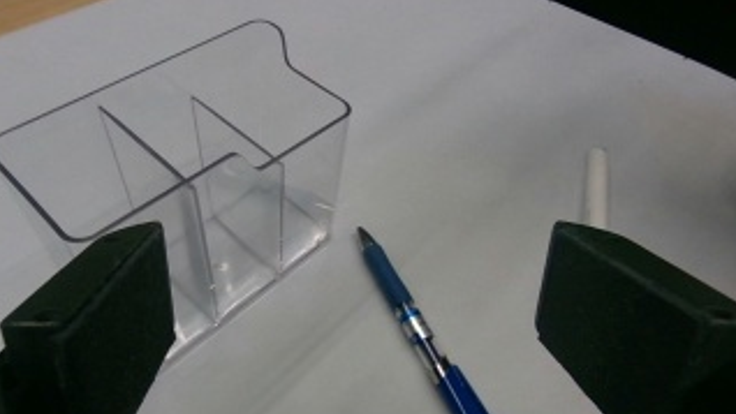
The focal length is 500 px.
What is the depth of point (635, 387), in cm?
8.0
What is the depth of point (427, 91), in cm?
36.8
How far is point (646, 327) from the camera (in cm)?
7.7
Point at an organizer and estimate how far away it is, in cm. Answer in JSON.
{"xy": [197, 149], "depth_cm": 24.3}
